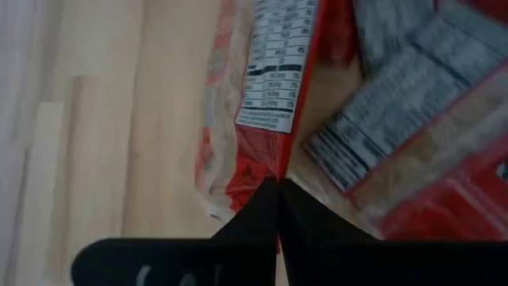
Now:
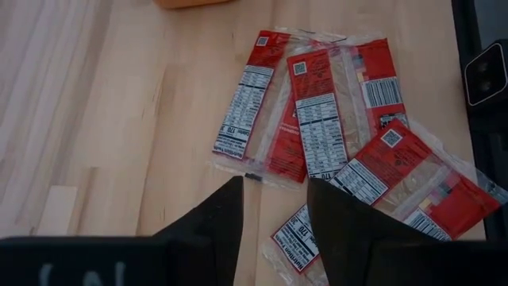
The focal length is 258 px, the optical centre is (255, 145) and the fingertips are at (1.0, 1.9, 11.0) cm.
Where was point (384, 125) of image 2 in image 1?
out of view
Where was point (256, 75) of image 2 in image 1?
out of view
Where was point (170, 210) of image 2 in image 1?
[166, 121]
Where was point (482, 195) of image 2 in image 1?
out of view
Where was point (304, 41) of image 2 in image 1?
out of view
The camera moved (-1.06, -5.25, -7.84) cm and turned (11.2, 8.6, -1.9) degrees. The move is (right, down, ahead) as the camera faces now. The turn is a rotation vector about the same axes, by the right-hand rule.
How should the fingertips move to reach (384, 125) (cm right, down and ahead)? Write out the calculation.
Match in image 1: out of view, so can't triangulate
Depth ≈ 23.7 cm
Right of the camera = (x − centre x) × depth ÷ focal length = (384 − 255) × 23.7 ÷ 258 = 11.8 cm
Down from the camera = (y − centre y) × depth ÷ focal length = (125 − 145) × 23.7 ÷ 258 = -1.8 cm
Offset = (right, down, depth) − fingertips = (11.8, -1.8, 23.7) − (1.0, 1.9, 11.0) = (10.8, -3.7, 12.7) cm
If I closed now, would that point be between the fingertips? no
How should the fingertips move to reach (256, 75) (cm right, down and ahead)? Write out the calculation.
Match in image 1: out of view, so can't triangulate
Depth ≈ 28.9 cm
Right of the camera = (x − centre x) × depth ÷ focal length = (256 − 255) × 28.9 ÷ 258 = 0.1 cm
Down from the camera = (y − centre y) × depth ÷ focal length = (75 − 145) × 28.9 ÷ 258 = -7.8 cm
Offset = (right, down, depth) − fingertips = (0.1, -7.8, 28.9) − (1.0, 1.9, 11.0) = (-0.9, -9.7, 17.9) cm
If I closed now, would that point be between the fingertips? no
